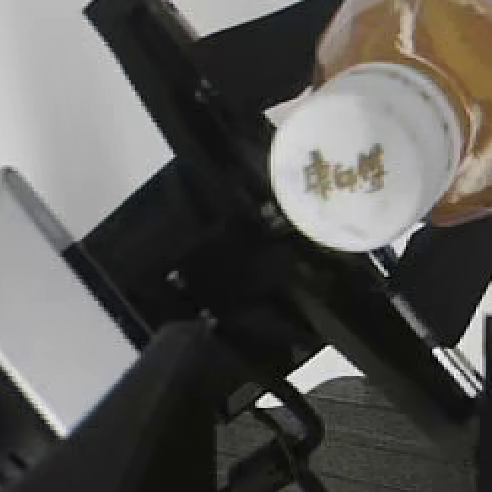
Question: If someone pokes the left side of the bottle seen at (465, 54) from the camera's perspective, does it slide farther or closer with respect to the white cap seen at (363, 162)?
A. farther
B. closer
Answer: A.

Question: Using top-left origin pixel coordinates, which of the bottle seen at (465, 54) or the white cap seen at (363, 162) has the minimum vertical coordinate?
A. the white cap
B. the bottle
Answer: B.

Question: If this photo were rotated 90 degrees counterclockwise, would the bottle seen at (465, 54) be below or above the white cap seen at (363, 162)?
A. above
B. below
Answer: A.

